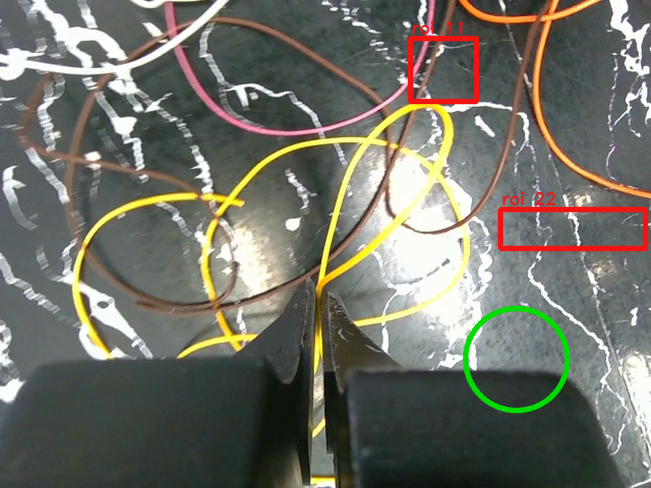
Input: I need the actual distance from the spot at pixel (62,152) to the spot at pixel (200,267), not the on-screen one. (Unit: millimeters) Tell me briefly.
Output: ~76 millimeters
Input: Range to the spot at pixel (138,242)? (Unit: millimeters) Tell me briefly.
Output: Approximately 177 millimeters.
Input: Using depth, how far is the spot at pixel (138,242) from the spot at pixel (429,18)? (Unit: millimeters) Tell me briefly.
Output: Straight line: 156 millimeters.
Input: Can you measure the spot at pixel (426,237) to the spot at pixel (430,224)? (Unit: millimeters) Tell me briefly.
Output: Roughly 6 millimeters in a straight line.
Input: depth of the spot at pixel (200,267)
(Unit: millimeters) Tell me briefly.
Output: Roughly 179 millimeters from the viewpoint.
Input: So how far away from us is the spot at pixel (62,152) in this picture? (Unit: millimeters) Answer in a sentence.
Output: I'd estimate 169 millimeters.
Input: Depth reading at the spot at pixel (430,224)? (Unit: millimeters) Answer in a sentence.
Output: That's 174 millimeters.
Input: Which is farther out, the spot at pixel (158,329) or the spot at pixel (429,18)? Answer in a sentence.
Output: The spot at pixel (158,329) sits farther back.
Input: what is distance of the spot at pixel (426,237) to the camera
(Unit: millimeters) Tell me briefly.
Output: Somewhere near 176 millimeters.
